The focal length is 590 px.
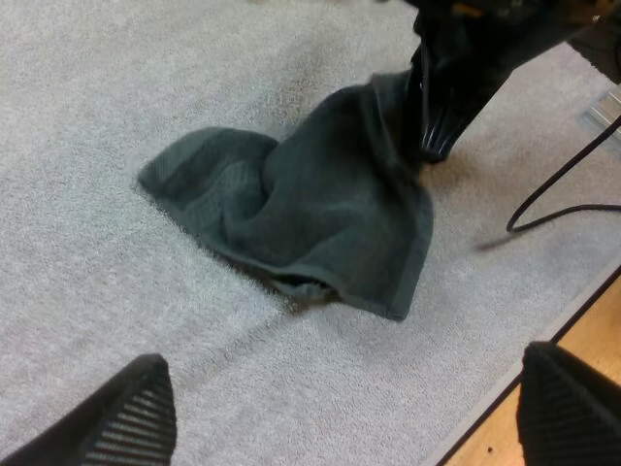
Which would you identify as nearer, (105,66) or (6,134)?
(6,134)

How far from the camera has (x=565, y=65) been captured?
25.07 inches

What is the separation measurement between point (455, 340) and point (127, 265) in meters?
0.24

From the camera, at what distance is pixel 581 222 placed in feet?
1.75

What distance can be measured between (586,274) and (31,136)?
459 mm

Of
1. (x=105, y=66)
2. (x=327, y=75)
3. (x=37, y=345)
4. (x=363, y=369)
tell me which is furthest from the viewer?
(x=327, y=75)

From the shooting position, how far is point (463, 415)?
417 millimetres

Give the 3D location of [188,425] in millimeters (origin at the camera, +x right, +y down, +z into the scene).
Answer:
(-84, 114, 371)

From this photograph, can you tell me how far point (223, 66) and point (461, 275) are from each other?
27.5 centimetres

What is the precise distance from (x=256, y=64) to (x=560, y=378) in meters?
0.50

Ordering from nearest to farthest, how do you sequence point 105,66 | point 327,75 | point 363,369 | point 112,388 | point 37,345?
point 112,388 < point 37,345 < point 363,369 < point 105,66 < point 327,75

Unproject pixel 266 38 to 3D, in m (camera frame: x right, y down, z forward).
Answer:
(-0.053, -0.192, 0.555)

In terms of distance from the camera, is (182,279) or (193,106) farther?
(193,106)

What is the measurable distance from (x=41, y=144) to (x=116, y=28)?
0.14 m

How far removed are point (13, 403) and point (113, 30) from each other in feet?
1.06

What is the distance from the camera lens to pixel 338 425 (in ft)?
1.29

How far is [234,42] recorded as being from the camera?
21.41 inches

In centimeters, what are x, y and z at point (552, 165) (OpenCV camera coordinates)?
(21.5, -7.3, 55.8)

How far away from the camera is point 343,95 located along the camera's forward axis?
1.660 ft

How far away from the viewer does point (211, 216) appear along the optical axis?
44.7 centimetres

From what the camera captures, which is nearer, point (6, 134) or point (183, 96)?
point (6, 134)

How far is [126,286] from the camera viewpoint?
1.333ft

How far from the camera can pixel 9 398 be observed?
356mm
